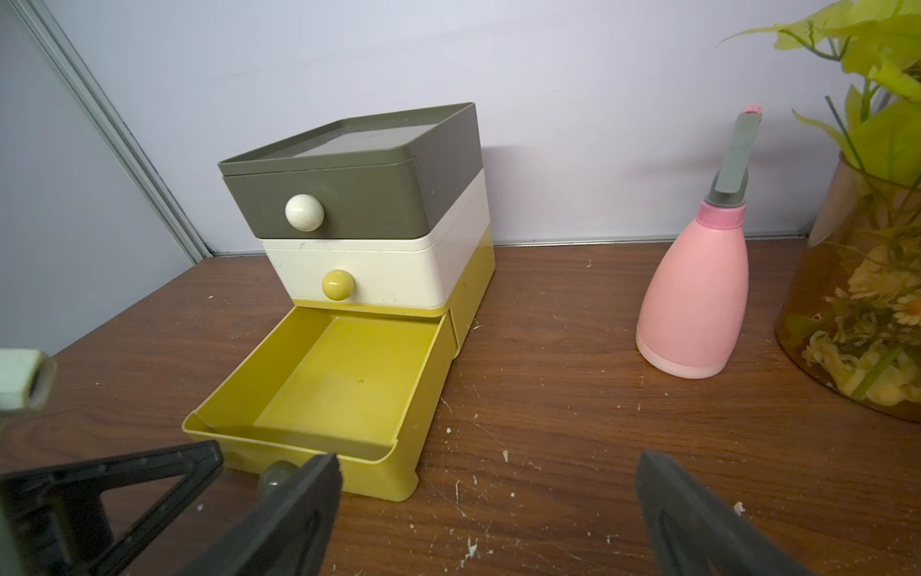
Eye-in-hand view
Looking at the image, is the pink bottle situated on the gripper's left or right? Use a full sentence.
With respect to the fingers, the pink bottle is located on the right.
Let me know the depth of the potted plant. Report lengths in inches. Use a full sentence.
The potted plant sits 10.2 inches from the camera.
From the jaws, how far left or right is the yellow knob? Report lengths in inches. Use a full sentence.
Measured left/right from the fingertips, the yellow knob sits 5.5 inches to the left.
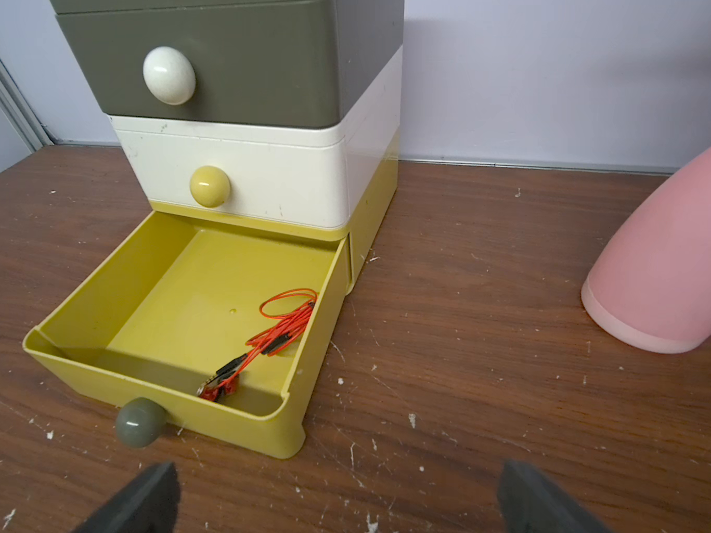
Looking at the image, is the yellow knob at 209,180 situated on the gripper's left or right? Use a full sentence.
With respect to the fingers, the yellow knob at 209,180 is located on the left.
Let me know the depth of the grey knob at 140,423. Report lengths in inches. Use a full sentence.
The grey knob at 140,423 sits 8.7 inches from the camera.
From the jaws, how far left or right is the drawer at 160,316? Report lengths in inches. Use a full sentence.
Measured left/right from the fingertips, the drawer at 160,316 sits 6.2 inches to the left.
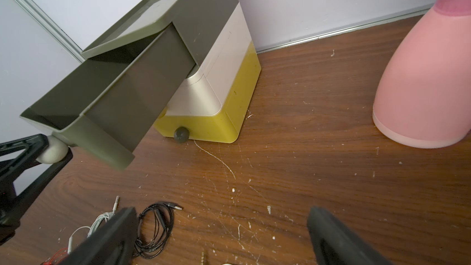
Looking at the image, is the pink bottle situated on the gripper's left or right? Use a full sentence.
With respect to the fingers, the pink bottle is located on the right.
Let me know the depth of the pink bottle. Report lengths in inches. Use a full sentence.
The pink bottle sits 7.0 inches from the camera.
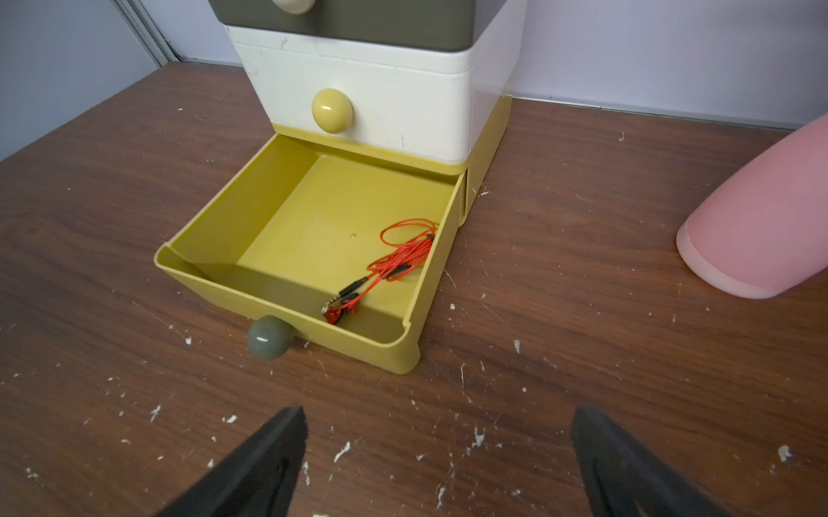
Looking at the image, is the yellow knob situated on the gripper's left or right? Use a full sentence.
With respect to the fingers, the yellow knob is located on the left.
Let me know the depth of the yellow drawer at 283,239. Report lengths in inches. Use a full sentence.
The yellow drawer sits 11.4 inches from the camera.
